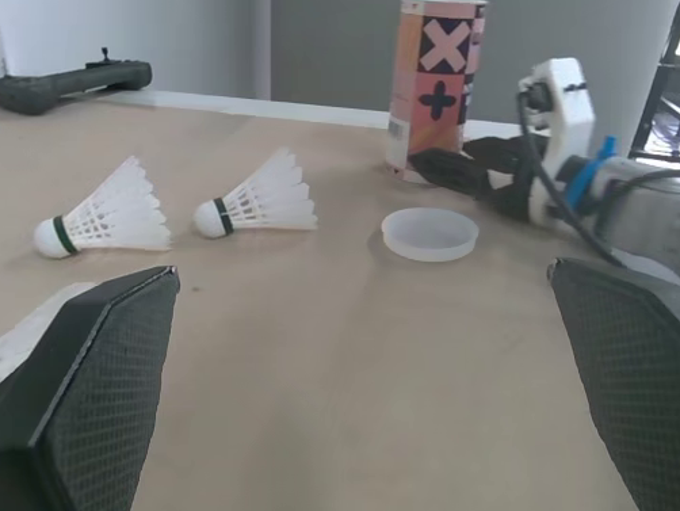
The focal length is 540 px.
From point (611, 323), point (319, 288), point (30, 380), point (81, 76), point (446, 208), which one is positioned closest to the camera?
point (30, 380)

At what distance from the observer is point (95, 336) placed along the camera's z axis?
65mm

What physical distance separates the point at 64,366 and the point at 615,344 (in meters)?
0.076

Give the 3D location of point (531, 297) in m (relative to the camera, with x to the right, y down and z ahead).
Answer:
(0.111, 0.024, 0.311)

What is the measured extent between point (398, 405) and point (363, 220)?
194mm

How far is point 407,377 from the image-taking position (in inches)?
9.48

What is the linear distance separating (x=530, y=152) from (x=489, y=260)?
82 millimetres

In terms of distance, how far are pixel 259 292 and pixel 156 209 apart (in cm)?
9.7

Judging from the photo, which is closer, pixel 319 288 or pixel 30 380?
pixel 30 380

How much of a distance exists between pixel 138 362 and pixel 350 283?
0.240 meters

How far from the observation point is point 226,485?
0.601 feet

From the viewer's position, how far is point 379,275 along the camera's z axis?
0.324 meters

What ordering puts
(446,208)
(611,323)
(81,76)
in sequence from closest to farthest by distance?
(611,323)
(446,208)
(81,76)

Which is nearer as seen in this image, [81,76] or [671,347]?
[671,347]

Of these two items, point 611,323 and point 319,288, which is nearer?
point 611,323

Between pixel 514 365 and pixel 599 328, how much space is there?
0.582ft

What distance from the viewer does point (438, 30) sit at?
0.412 meters

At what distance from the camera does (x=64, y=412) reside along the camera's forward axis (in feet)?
0.189

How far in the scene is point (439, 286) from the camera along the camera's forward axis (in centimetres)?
31.5

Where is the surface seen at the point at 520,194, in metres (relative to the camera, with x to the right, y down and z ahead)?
(0.131, -0.044, 0.391)

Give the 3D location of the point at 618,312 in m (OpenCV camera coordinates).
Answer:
(0.041, 0.008, 0.080)

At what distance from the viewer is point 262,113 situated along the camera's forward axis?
67.3 cm

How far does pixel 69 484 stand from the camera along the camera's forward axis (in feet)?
0.189
